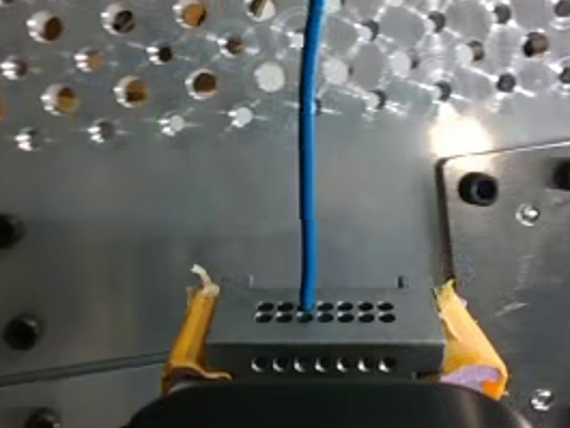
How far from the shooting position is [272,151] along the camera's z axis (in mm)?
193

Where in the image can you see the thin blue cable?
(312,115)

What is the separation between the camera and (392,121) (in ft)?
0.64

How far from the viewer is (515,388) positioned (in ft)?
0.67

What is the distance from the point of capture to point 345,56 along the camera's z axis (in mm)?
190

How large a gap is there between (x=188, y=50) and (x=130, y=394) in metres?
0.10

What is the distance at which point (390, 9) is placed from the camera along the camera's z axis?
7.46 inches

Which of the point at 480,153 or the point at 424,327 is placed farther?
the point at 480,153

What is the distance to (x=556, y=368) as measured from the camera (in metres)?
0.20

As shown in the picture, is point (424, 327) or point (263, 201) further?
point (263, 201)

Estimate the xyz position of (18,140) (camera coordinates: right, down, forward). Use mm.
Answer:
(-75, -21, 188)

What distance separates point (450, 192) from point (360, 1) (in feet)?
0.20

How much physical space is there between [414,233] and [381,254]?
0.01m

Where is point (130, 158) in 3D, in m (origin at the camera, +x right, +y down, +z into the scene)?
(-0.045, -0.016, 0.190)

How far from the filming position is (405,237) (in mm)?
199

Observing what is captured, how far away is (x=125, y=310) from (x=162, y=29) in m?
0.08

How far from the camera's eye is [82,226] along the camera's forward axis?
0.19 meters
